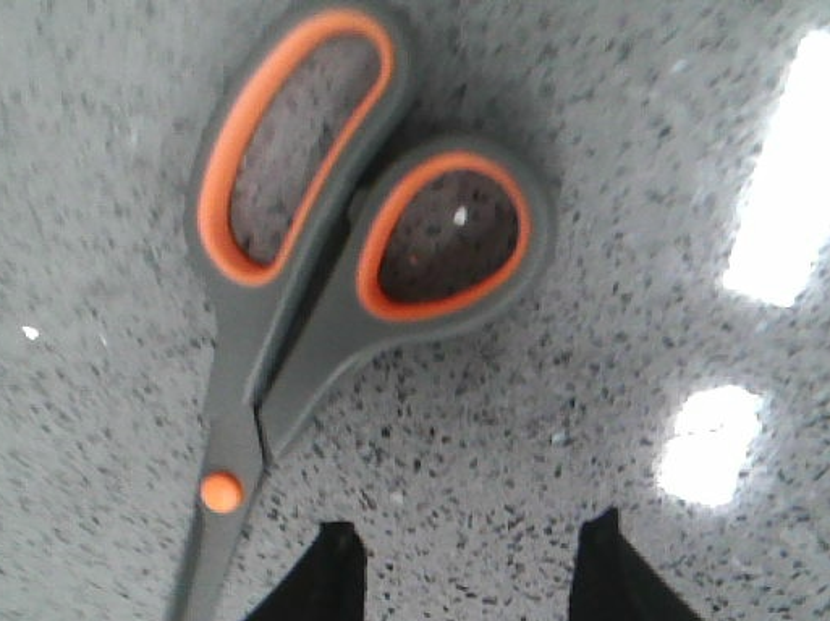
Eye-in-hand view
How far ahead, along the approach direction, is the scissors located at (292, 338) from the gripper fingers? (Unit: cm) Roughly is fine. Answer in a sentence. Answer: The approach depth from the fingertips to the scissors located at (292, 338) is about 8 cm.
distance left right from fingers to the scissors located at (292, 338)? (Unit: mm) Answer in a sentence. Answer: The horizontal offset in the image from the tool tip to the scissors located at (292, 338) is 40 mm left.
